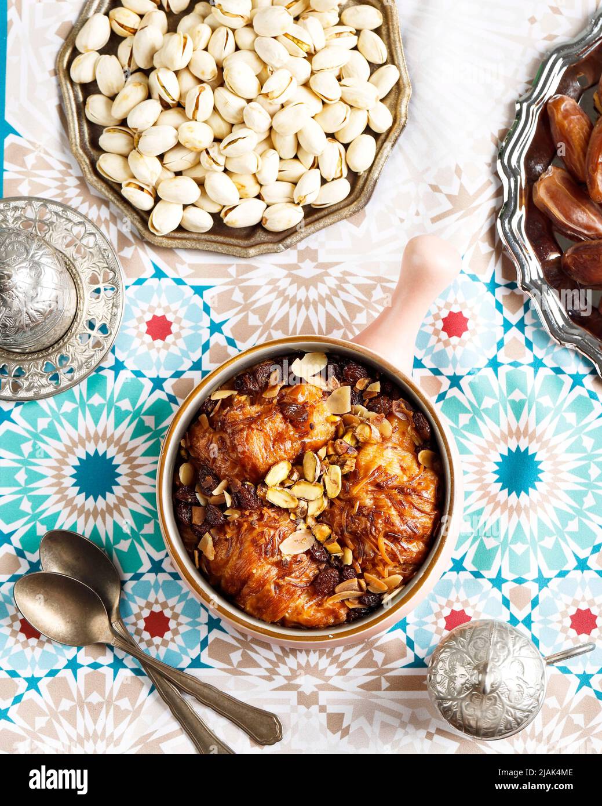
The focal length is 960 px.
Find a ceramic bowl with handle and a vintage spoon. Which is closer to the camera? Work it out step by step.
Ceramic bowl with handle: at (369, 351), depth ≈ 41.1 cm
Vintage spoon: at (88, 624), depth ≈ 45.9 cm
Compare the depths: 41.1 < 45.9
Answer: ceramic bowl with handle
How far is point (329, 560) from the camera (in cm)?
41.3
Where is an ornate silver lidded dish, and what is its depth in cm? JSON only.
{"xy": [491, 678], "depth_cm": 42.3}
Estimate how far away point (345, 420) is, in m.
0.42
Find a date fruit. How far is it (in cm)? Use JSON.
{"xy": [570, 133], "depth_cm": 45.7}
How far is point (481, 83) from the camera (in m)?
0.48
